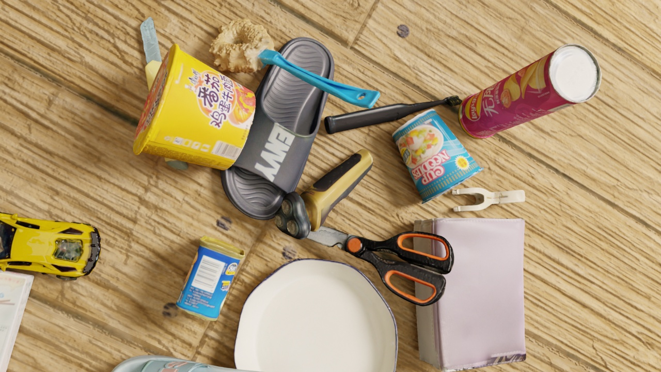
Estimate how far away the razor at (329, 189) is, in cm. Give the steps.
Edge pixels: (275, 225), (372, 164)
Actual span across the view ≈ 15.4 cm
Span in the image = sqrt((372 - 275)^2 + (225 - 164)^2) = 115 px
Focal length ≈ 470 px
Depth = focal length * actual span / span in the image = 470 * 15.4 / 115 = 62.9 cm
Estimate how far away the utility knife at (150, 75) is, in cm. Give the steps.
Edge pixels: (142, 22), (178, 170)
Actual span across the view ≈ 20.3 cm
Span in the image = sqrt((178 - 142)^2 + (170 - 22)^2) = 152 px
Depth = focal length * actual span / span in the image = 470 * 20.3 / 152 = 62.8 cm
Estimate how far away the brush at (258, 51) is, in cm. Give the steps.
Edge pixels: (209, 49), (379, 93)
Actual span across the view ≈ 22.4 cm
Span in the image = sqrt((379 - 209)^2 + (93 - 49)^2) = 176 px
Depth = focal length * actual span / span in the image = 470 * 22.4 / 176 = 59.8 cm
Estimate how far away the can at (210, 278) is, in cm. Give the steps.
Edge pixels: (224, 242), (196, 316)
Actual span across the view ≈ 9.8 cm
Span in the image = sqrt((224 - 196)^2 + (316 - 242)^2) = 79 px
Depth = focal length * actual span / span in the image = 470 * 9.8 / 79 = 58.3 cm
